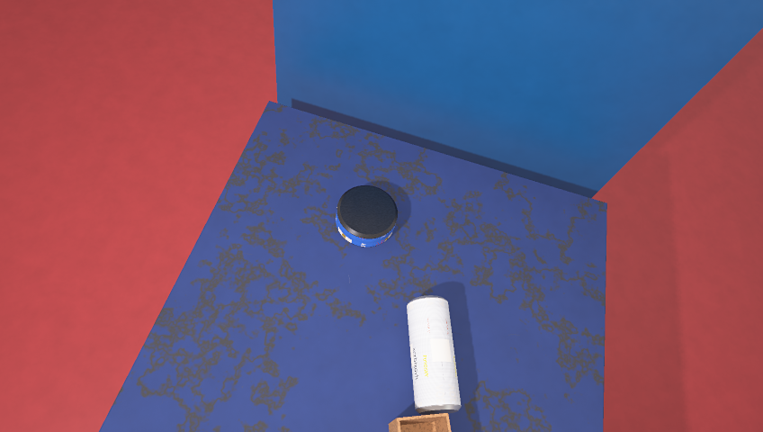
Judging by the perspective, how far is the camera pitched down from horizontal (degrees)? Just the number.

60

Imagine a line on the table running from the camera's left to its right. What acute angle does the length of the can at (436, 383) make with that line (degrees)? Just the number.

87

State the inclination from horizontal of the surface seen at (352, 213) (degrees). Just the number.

0

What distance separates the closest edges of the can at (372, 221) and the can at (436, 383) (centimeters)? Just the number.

9.6

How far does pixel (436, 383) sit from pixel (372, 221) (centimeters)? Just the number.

22.6

